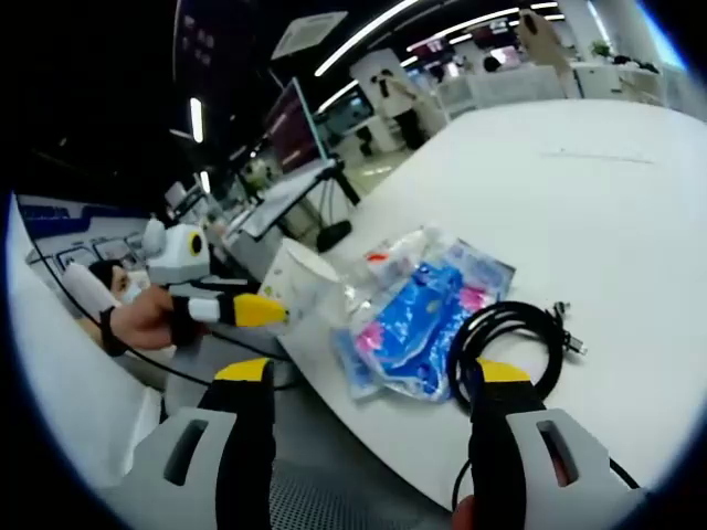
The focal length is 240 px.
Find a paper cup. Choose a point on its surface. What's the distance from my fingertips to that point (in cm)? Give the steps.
Where the fingertips would meet: pixel (383, 354), depth ≈ 12.8 cm
Paper cup: pixel (298, 281), depth ≈ 19.6 cm
Forward = object depth - fingertip depth = 19.6 - 12.8 = 6.8 cm
Right of the fingertips ≈ -6.8 cm
Down from the fingertips ≈ -3.6 cm
Total distance = √(forward² + right² + down²) = √(6.8² + (-6.8)² + (-3.6)²) = 10.3 cm
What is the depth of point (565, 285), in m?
0.175
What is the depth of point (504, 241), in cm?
26.8
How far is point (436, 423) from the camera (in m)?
0.159
